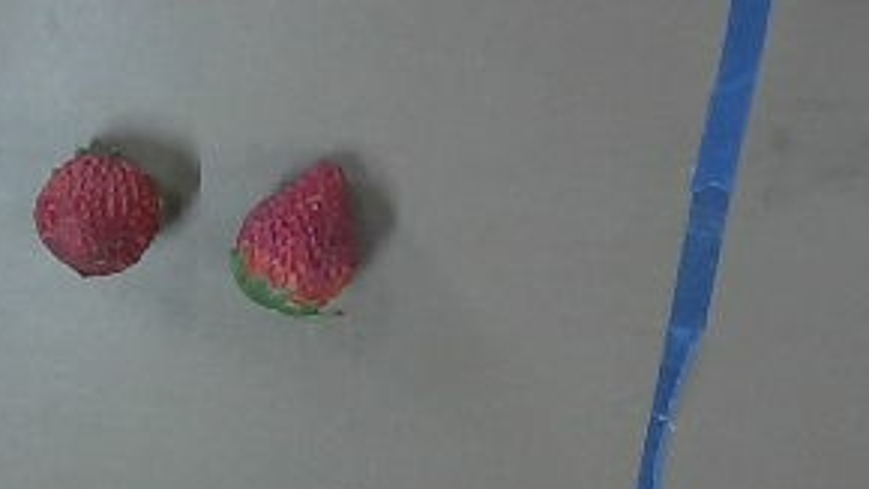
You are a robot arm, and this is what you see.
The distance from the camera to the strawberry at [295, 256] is 340 mm.
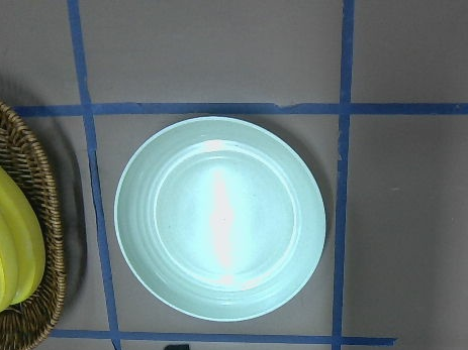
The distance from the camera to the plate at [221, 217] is 455 mm.
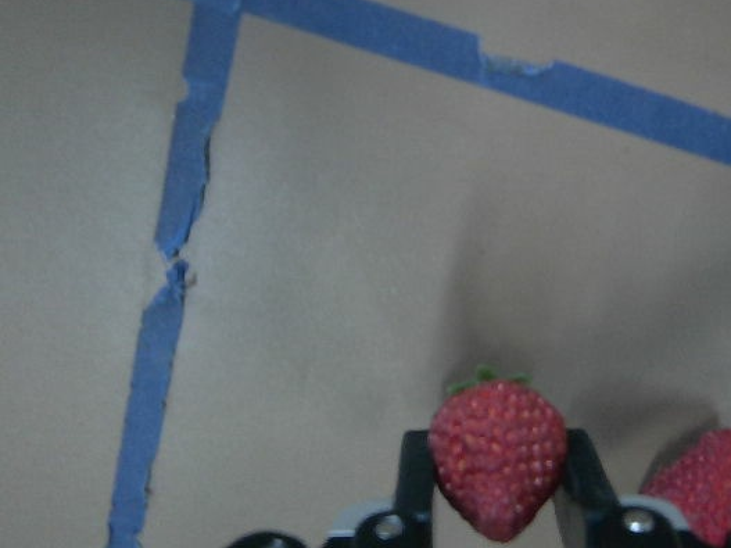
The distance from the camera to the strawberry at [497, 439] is 135 mm.
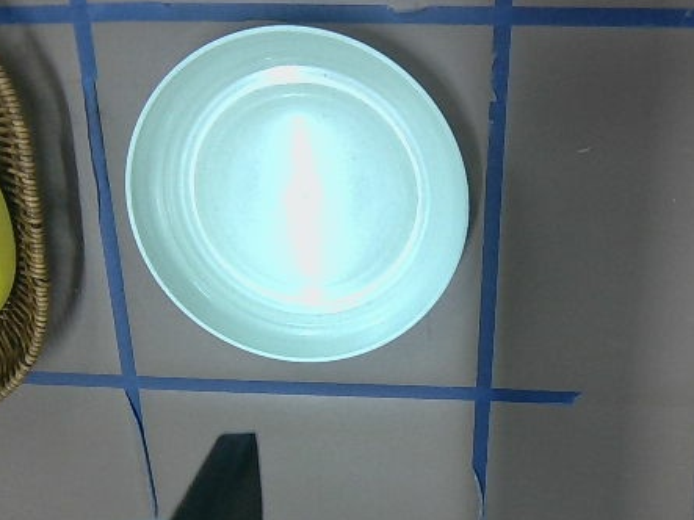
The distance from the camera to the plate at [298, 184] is 433 mm.
